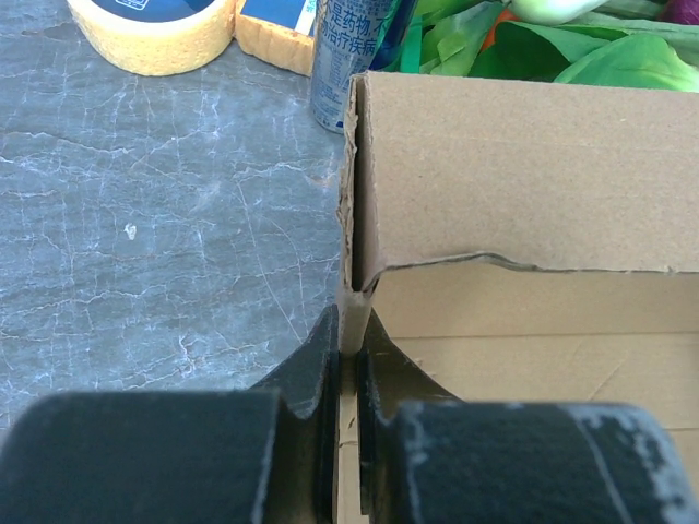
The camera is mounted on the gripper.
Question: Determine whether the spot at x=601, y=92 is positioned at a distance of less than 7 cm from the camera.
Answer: No

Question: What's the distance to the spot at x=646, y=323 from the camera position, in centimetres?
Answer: 27.6 cm

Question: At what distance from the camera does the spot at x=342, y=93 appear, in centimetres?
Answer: 26.2 cm

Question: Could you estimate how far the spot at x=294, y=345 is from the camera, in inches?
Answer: 10.0 in

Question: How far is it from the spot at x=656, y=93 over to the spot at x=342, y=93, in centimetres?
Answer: 18.4 cm

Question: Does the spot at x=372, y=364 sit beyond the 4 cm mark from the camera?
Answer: Yes

